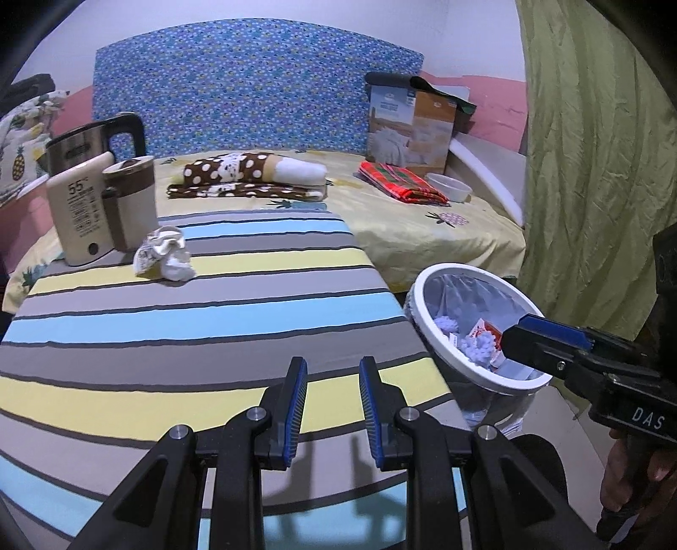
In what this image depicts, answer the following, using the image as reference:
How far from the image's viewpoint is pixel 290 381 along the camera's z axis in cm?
9.8

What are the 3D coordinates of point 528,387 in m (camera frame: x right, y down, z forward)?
(0.213, 0.101, 0.215)

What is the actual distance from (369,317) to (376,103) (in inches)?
55.28

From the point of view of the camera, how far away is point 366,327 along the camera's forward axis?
268 millimetres

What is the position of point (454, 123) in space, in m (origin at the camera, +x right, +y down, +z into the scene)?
(0.684, -0.994, 1.136)

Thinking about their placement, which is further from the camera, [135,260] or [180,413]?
[135,260]

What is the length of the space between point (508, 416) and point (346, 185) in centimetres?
88.6

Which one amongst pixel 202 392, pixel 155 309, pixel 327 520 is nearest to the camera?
pixel 327 520

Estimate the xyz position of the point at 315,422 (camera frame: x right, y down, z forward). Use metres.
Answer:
(-0.015, 0.096, 0.181)

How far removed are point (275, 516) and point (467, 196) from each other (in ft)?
4.539

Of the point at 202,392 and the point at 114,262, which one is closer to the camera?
the point at 202,392

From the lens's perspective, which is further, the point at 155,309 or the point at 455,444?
the point at 155,309

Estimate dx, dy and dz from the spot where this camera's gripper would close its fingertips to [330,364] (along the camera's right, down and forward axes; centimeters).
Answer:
(-0.4, 2.6, 9.6)

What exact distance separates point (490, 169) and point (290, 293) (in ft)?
4.089

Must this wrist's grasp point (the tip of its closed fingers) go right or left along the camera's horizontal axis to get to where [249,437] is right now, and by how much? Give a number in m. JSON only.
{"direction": "left", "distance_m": 0.025}

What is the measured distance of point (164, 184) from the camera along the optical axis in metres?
0.743

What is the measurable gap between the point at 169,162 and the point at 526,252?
1.684 m

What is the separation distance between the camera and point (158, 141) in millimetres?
967

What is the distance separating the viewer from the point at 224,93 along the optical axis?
3.123 ft

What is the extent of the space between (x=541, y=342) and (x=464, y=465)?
0.265ft

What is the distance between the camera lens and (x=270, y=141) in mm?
1229

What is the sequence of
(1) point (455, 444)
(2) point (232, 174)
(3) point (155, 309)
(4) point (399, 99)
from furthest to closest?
(4) point (399, 99), (2) point (232, 174), (3) point (155, 309), (1) point (455, 444)

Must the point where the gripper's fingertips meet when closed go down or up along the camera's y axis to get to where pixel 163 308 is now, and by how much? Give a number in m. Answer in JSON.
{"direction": "up", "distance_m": 0.022}

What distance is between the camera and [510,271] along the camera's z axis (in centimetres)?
84.0

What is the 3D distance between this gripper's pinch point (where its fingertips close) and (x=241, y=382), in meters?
0.109

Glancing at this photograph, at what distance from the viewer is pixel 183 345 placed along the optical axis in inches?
8.37

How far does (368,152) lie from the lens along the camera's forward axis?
1391mm
